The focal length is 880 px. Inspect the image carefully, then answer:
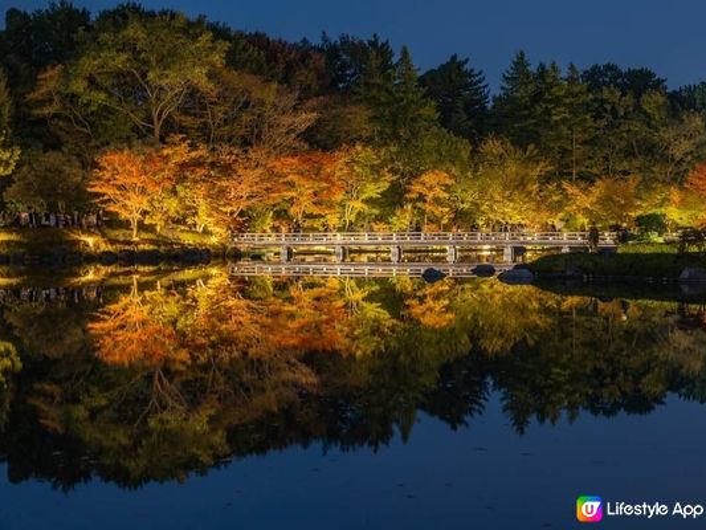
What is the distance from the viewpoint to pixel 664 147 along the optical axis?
73946 mm

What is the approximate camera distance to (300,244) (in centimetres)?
5962

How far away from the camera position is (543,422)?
13592 mm

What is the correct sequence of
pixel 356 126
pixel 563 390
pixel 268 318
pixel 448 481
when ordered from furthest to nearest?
pixel 356 126 → pixel 268 318 → pixel 563 390 → pixel 448 481

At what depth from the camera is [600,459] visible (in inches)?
454

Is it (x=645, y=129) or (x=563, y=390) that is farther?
(x=645, y=129)

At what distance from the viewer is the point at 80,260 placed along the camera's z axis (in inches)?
2122

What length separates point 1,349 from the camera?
65.7 feet

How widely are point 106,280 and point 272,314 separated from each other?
16.7m

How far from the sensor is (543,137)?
70.6 m

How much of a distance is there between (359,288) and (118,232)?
26.2 metres

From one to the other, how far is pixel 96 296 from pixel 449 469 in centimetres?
2403

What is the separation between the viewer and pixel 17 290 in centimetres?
3469

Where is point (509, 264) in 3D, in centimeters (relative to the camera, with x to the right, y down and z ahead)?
(943, -4, 5315)

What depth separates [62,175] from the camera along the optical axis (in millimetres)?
55201

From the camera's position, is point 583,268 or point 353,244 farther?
point 353,244

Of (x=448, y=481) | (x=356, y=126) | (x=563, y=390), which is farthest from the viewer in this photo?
(x=356, y=126)

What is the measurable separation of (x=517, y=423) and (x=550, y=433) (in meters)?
0.82

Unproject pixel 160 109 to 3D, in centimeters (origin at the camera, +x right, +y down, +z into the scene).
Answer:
(-1346, -1091, 6214)

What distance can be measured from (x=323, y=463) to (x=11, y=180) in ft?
171

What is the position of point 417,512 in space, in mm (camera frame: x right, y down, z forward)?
(714, 2718, 9710)

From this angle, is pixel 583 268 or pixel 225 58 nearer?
pixel 583 268

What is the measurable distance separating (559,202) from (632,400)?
4885cm
